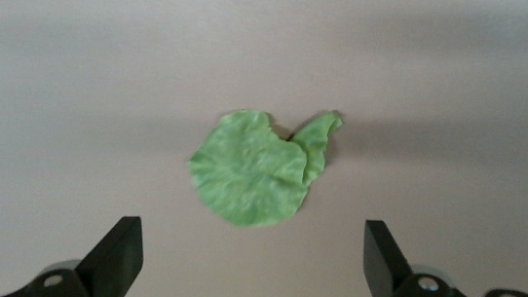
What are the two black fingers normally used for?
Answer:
Gripping objects
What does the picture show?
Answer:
A green, lettuce-like leaf lies on a plain greyish-beige surface, with two black gripper fingers at the bottom edge.
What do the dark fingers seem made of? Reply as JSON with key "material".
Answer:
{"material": "plastic or metal"}
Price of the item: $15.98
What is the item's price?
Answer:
$15.98
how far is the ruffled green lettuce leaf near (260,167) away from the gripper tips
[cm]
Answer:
Estimated at 17 cm.
